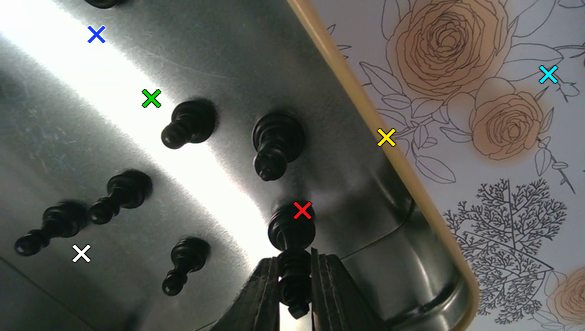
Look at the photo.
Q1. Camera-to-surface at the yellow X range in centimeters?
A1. around 6.1 cm

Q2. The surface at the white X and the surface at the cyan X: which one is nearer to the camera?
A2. the surface at the cyan X

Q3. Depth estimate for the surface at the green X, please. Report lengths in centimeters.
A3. around 11.1 cm

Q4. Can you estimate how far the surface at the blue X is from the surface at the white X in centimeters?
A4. around 10.2 cm

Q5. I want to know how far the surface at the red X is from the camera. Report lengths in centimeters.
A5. around 12.7 cm

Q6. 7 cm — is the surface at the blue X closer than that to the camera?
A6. no

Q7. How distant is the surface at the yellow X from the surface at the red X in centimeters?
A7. around 7.2 cm

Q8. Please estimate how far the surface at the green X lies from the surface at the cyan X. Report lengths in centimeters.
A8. around 14.7 cm

